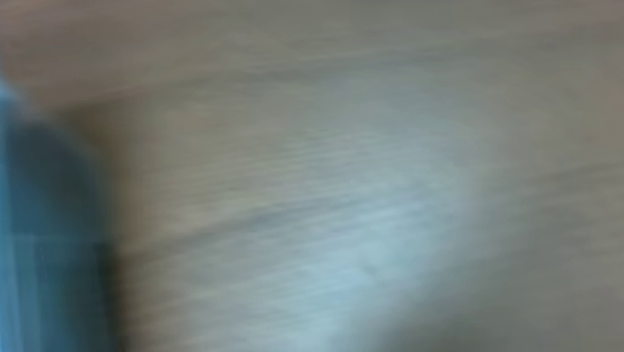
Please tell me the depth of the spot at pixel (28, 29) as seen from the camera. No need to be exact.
It's roughly 40 centimetres from the lens.

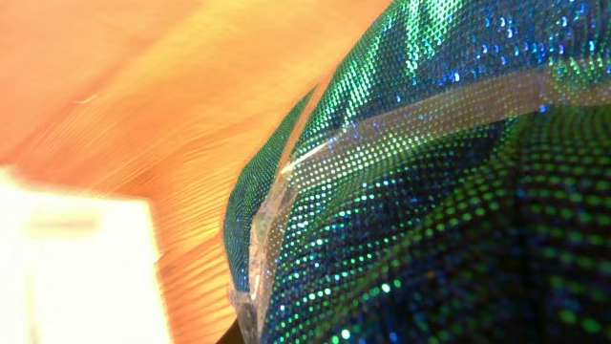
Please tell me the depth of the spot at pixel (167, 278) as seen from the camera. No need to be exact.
It's roughly 32 centimetres from the lens.

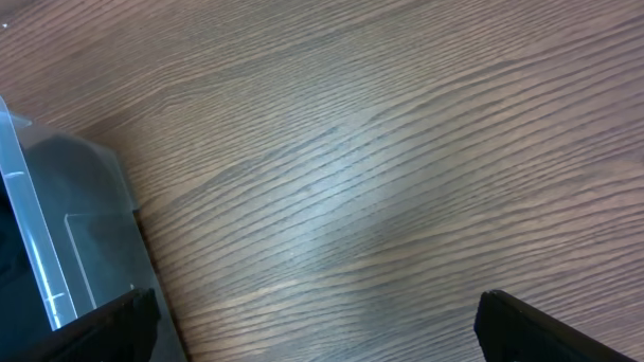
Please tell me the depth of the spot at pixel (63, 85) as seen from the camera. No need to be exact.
It's roughly 36 centimetres from the lens.

